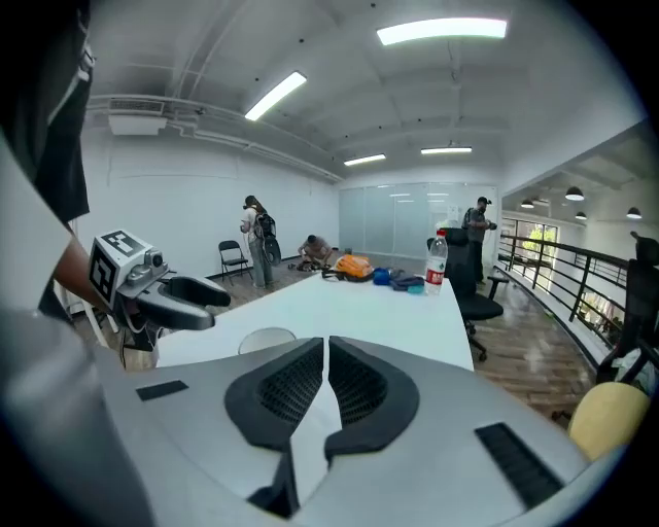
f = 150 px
Q1. Point to an orange bag, then give the depth in metres. (Use "None" if it's out of view.)
A1. (x=353, y=266), 0.67 m

Q2. Give a pixel on the bottle, and its distance along the optical axis in metres. (Use "None" if it's out of view.)
A2. (x=436, y=261), 0.49 m

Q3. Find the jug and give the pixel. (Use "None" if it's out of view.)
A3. None

